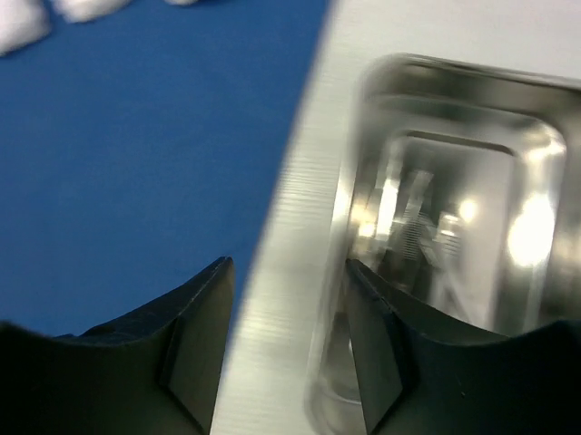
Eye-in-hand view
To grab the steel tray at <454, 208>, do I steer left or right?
Right.
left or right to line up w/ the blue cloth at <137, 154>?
Left.
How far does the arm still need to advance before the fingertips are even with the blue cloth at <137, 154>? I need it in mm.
118 millimetres.
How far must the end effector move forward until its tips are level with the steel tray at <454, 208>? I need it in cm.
8.2 centimetres.
